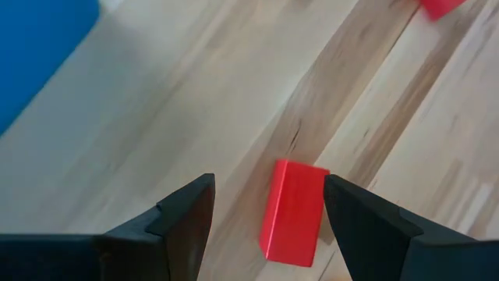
**Verify: TCP axis passes within 5 centimetres of the red bar block.**
Yes.

**After a 5.9 centimetres push forward along its pointing axis, is the end effector still shy of the red bar block?**
No.

